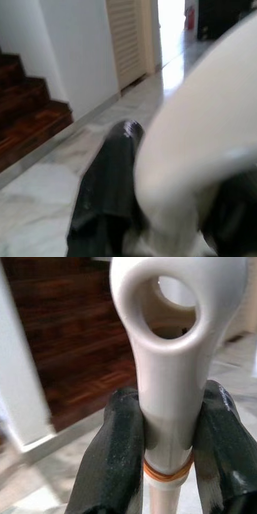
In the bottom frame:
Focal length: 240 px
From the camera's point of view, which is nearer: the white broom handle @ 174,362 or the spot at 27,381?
the white broom handle @ 174,362

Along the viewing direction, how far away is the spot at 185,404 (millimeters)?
69 mm

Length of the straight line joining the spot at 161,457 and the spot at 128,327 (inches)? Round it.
2 in

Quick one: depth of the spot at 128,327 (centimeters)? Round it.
6 cm

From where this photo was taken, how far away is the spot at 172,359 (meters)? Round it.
0.06 m

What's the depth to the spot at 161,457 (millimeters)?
90 mm

